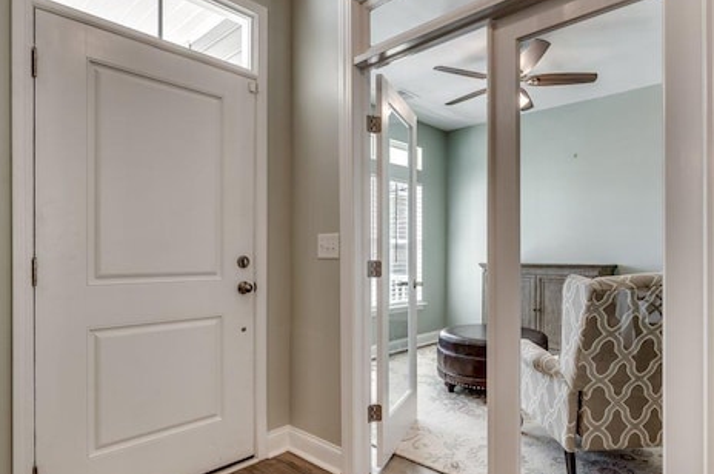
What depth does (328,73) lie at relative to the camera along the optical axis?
2330 millimetres

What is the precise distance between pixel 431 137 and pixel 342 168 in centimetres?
353

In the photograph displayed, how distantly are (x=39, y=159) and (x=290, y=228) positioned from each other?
1.14 meters

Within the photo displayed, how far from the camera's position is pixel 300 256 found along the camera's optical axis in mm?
2468

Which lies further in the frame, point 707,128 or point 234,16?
point 234,16

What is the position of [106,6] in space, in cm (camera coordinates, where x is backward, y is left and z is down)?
(-205, 107, -100)

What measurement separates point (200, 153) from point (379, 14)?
1462 millimetres

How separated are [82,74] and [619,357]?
250 centimetres

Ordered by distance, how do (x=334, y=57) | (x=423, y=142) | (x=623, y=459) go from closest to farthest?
(x=623, y=459) → (x=334, y=57) → (x=423, y=142)

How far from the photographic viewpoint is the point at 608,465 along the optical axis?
155cm

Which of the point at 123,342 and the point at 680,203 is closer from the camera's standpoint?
the point at 680,203

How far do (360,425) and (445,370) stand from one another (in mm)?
1307

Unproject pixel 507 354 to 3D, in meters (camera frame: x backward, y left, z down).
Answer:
(-1.58, -0.59, 0.46)

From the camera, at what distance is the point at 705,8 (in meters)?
1.11

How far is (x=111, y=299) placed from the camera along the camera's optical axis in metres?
1.96

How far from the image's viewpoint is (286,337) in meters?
2.51

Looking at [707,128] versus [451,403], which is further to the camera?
[451,403]

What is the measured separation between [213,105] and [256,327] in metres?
1.17

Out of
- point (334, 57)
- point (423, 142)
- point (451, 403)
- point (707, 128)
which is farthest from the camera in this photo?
point (423, 142)

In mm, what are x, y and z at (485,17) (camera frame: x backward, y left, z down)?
(-1675, -518, -867)

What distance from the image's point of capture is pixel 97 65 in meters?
1.97

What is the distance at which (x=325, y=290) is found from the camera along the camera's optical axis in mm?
2299

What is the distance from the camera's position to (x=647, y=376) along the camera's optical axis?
1.48m
